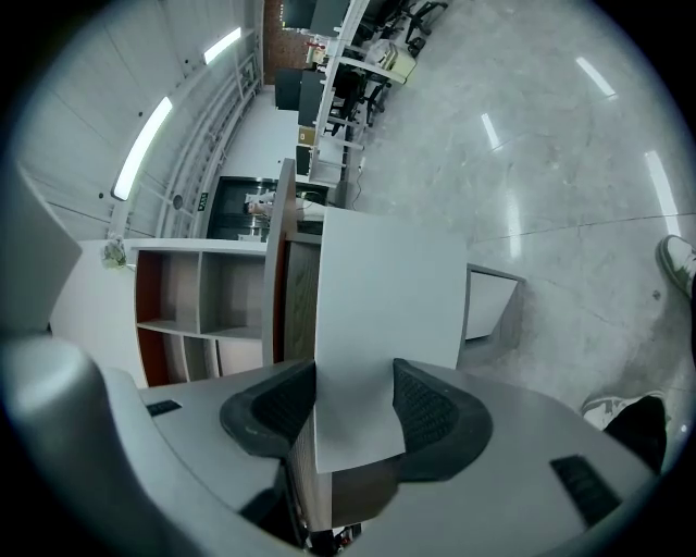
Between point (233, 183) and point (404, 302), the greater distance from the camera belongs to point (233, 183).
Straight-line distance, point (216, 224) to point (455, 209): 3.874 m.
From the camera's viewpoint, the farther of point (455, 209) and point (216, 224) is point (216, 224).
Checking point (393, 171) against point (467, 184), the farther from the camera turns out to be point (393, 171).
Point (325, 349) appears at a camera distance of 0.098 m.
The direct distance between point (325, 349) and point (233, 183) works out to 4.133 m.
